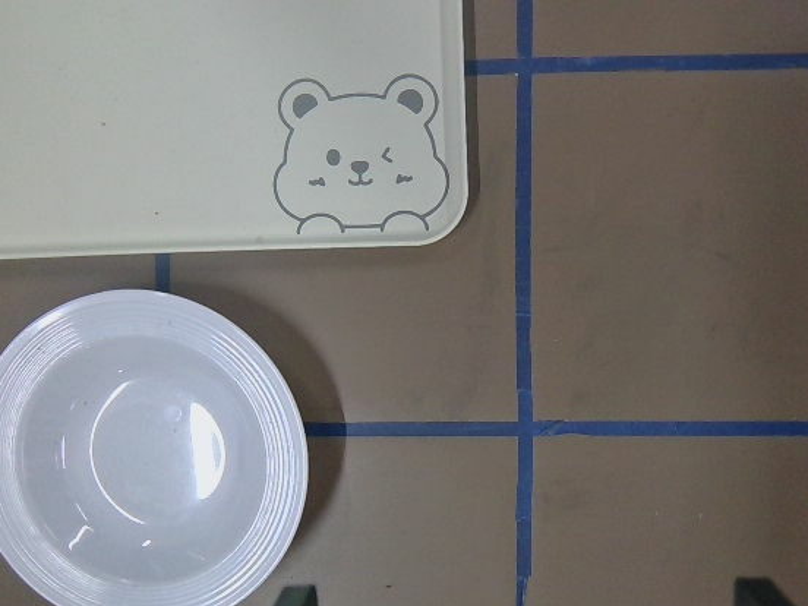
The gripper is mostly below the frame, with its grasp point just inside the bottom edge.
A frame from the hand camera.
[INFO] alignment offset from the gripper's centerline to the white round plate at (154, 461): Left 22.9 centimetres / down 4.5 centimetres.
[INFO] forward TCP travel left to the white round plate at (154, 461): 29.9 centimetres.
